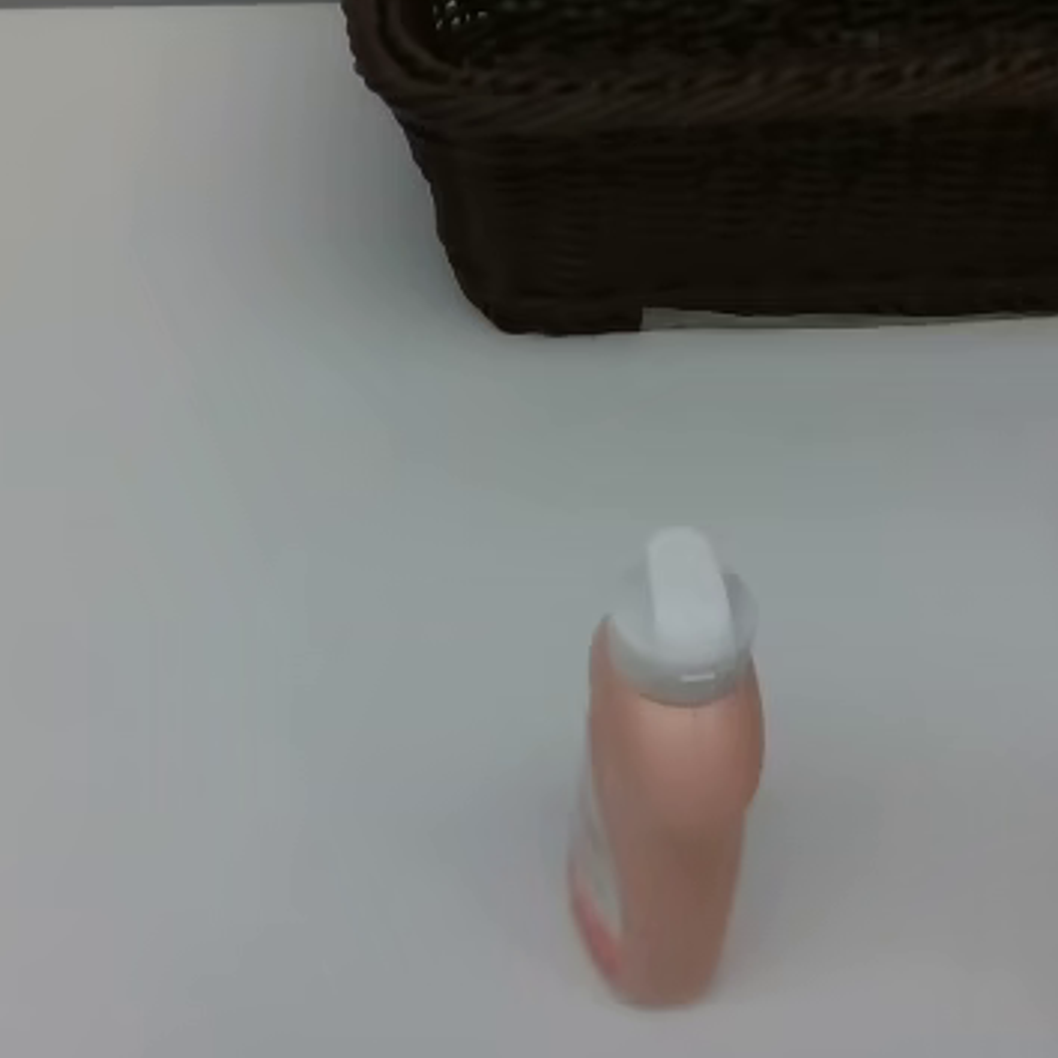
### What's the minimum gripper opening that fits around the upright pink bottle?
Best guess: 0.035 meters.

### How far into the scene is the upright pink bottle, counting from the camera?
Roughly 0.343 meters from the viewpoint.

